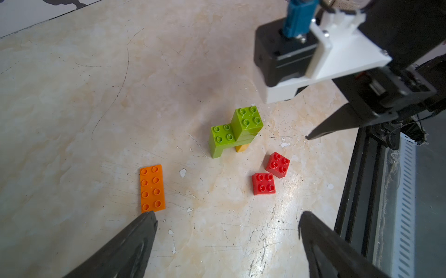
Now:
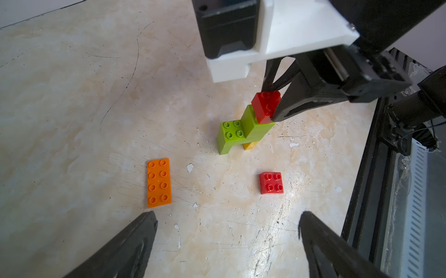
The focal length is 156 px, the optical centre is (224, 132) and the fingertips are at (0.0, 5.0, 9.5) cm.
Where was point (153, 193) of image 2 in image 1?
[146, 200]
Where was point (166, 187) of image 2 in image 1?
[159, 194]
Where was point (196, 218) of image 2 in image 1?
[190, 222]
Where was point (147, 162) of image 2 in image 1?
[140, 170]
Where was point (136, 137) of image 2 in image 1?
[128, 145]
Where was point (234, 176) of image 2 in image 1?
[227, 178]
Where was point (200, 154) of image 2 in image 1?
[193, 158]
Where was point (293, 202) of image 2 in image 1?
[285, 201]
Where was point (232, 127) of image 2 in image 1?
[222, 131]
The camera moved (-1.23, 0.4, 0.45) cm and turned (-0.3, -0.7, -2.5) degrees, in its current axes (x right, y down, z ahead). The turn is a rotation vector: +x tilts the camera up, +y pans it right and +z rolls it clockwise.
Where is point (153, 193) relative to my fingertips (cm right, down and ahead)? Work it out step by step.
Match in image 1: (146, 200)
Lens distortion: small
With the camera's turn undone = (146, 200) rotated by (0.3, 0.7, 2.5) degrees = (146, 195)
Parallax in x = 146 - 153 = -7 px, too small to triangulate
Depth ≈ 22.4 cm
Right of the camera ≈ -10.2 cm
Down from the camera ≈ 8.2 cm
From the fingertips = (right, down, depth) - fingertips = (-10.2, 8.2, 22.4) - (0.0, 5.0, 9.5) = (-10.2, 3.2, 12.9) cm
Would closing now pinch that exact spot? no
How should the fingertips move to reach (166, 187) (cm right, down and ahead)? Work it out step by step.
Match in image 1: (159, 194)
Lens distortion: small
With the camera's turn undone = (159, 194) rotated by (0.3, 0.7, 2.5) degrees = (159, 190)
Parallax in x = 159 - 166 = -7 px, too small to triangulate
Depth ≈ 23.0 cm
Right of the camera ≈ -8.5 cm
Down from the camera ≈ 7.6 cm
From the fingertips = (right, down, depth) - fingertips = (-8.5, 7.6, 23.0) - (0.0, 5.0, 9.5) = (-8.5, 2.6, 13.5) cm
Would closing now pinch that exact spot? no
